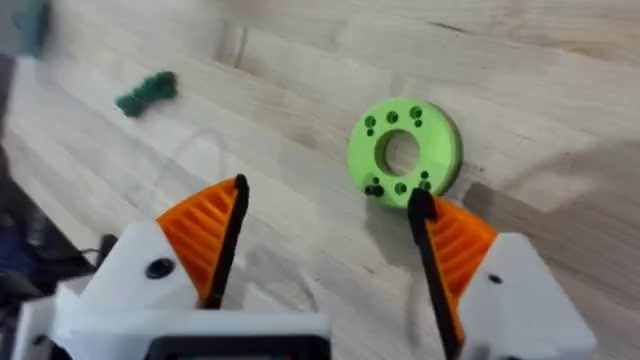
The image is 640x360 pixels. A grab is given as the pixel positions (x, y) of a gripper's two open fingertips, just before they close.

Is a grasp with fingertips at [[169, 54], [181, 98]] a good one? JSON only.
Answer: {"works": false, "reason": "misses"}

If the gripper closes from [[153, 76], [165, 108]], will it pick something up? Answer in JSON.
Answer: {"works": true}

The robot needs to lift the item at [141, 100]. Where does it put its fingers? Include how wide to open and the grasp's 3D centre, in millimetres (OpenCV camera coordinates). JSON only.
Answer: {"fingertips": [[149, 72], [159, 115]], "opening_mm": 62, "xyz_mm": [-219, -105, 473]}

